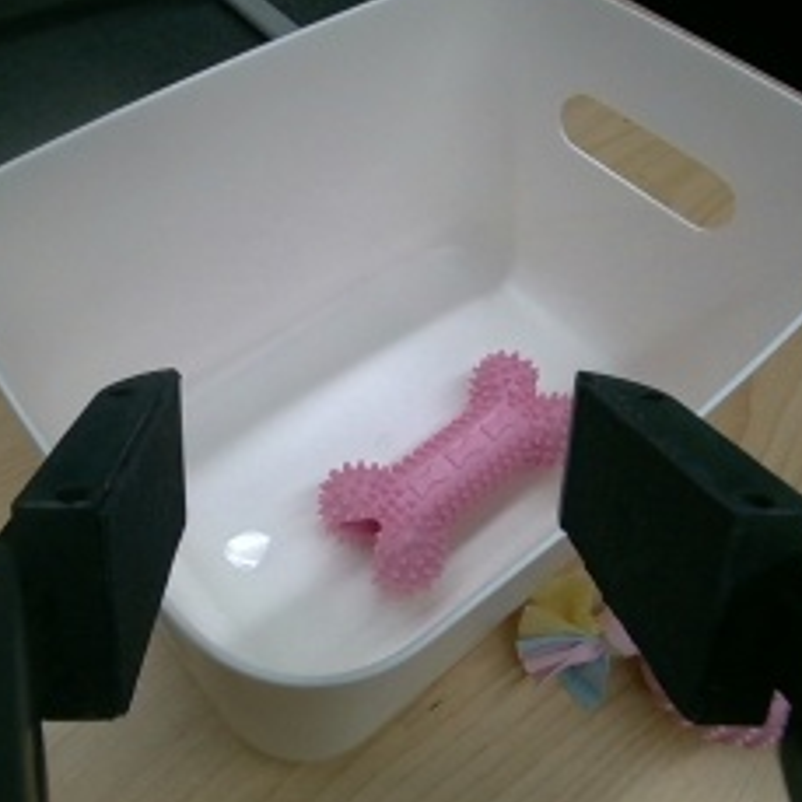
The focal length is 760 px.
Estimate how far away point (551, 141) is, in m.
0.332
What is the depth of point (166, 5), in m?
1.749
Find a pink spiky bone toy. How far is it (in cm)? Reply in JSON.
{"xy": [453, 471], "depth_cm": 29.1}
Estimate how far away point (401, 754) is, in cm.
27.2
